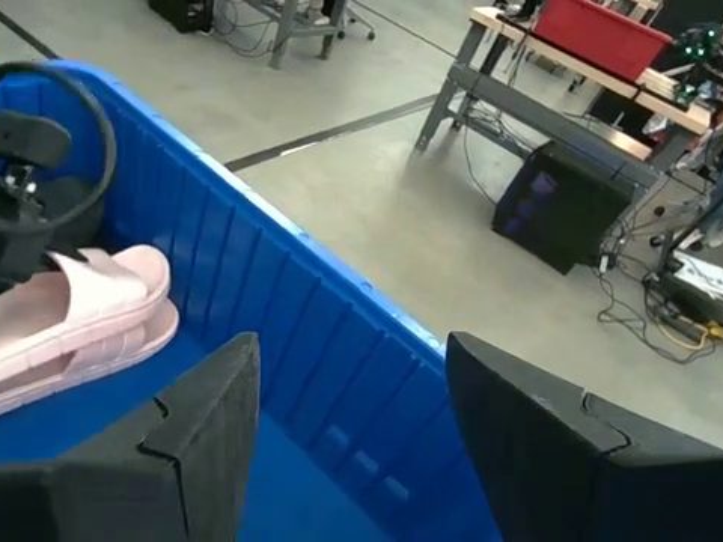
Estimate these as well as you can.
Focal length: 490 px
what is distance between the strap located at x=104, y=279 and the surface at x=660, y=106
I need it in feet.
8.8 ft
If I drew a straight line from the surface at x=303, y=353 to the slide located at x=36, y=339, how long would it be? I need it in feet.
0.7 ft
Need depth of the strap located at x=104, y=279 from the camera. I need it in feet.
1.3 ft
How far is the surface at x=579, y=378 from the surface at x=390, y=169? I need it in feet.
4.8 ft
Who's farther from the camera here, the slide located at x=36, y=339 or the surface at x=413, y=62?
The surface at x=413, y=62
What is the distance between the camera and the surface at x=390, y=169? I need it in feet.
9.4 ft
